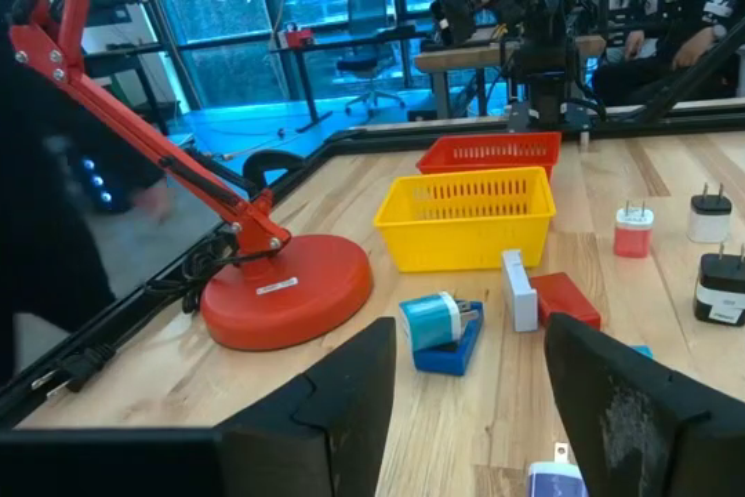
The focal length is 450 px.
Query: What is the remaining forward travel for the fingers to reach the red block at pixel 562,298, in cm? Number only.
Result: 20.0
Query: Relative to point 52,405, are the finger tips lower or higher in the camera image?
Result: Higher.
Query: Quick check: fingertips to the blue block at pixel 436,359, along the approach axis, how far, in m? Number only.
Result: 0.156
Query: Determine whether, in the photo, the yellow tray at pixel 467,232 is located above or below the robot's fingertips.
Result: Above.
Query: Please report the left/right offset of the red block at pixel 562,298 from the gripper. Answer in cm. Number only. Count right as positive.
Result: 8.2
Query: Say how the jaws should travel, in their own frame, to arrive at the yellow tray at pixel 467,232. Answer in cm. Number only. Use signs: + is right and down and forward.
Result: (1.6, 5.6, 25.9)
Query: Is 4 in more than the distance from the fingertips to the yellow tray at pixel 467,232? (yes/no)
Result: No.
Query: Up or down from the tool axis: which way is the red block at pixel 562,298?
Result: down
